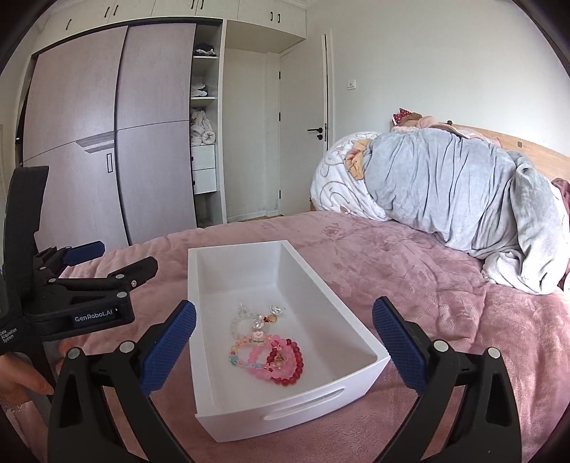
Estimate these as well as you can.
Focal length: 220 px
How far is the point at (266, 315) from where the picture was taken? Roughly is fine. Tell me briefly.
The distance from the camera to the point at (266, 315) is 14 inches.
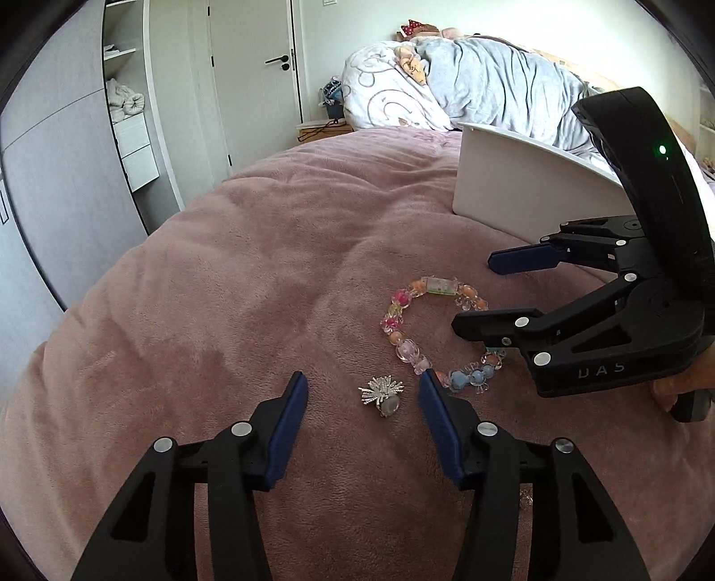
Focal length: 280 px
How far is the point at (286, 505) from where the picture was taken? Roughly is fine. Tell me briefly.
The distance from the camera to the point at (286, 505) is 3 inches.
